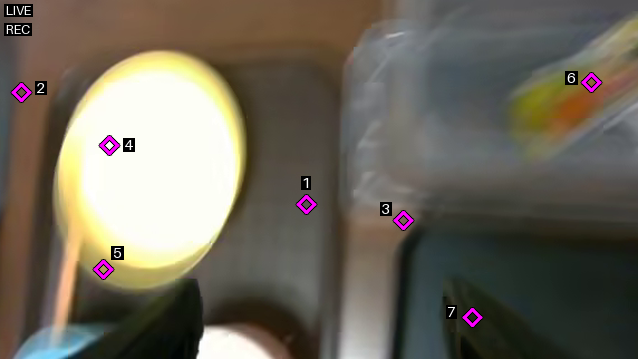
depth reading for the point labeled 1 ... 28.8 cm
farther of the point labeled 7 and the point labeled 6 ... the point labeled 6
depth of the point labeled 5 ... 33.0 cm
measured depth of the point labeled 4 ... 33.2 cm
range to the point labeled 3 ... 26.7 cm
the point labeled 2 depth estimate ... 38.0 cm
